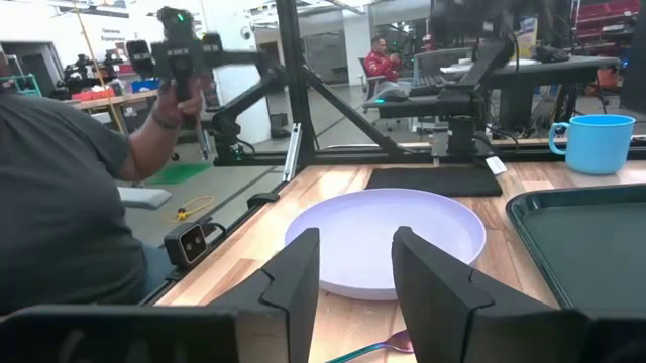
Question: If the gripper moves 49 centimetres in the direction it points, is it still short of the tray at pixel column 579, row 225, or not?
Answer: No

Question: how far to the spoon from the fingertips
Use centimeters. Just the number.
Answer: 22.5

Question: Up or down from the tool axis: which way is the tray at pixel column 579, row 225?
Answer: down

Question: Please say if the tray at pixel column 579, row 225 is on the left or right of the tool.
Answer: right

